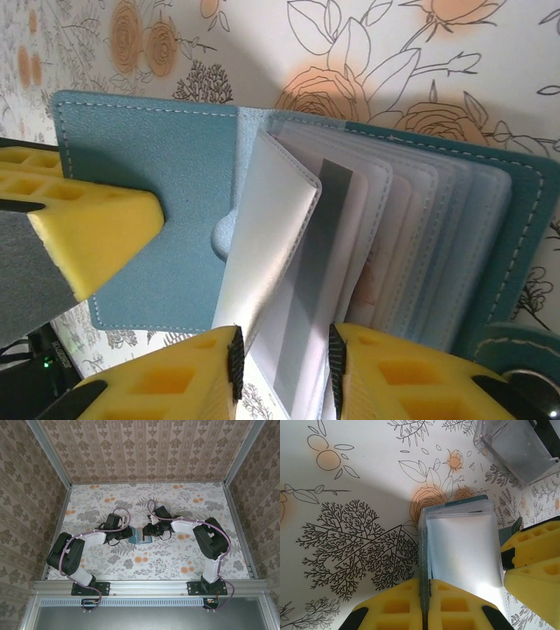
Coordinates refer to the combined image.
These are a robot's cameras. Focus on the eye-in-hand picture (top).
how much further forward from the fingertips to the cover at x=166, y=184 approximately 4.8 cm
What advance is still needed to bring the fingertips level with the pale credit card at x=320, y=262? approximately 0.9 cm
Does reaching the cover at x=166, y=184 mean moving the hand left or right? left
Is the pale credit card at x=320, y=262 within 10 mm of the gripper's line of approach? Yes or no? no
